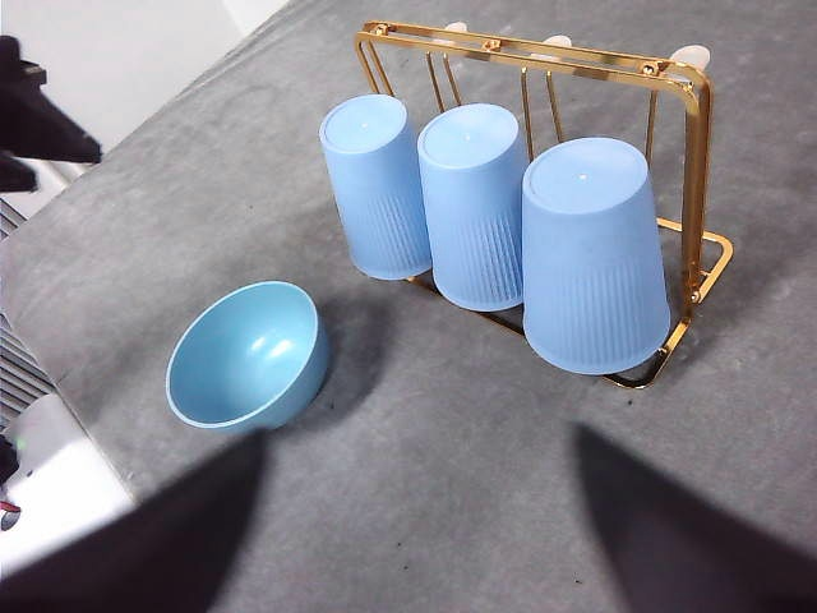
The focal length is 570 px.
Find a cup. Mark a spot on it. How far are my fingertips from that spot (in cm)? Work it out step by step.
Where the fingertips would meet: pixel (423, 443), depth ≈ 12.3 cm
Cup: pixel (367, 134), depth ≈ 34.8 cm
Ahead = object depth − fingertip depth = 34.8 − 12.3 = 22.5 cm
Right of the fingertips ≈ -3.2 cm
Down from the fingertips ≈ -13.3 cm
Distance = √(ahead² + right² + down²) = √(22.5² + (-3.2)² + (-13.3)²) = 26.3 cm
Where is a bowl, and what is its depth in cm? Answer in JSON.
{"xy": [248, 364], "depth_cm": 45.7}
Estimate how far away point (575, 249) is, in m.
0.268
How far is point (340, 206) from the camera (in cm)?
38.7
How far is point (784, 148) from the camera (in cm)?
41.8
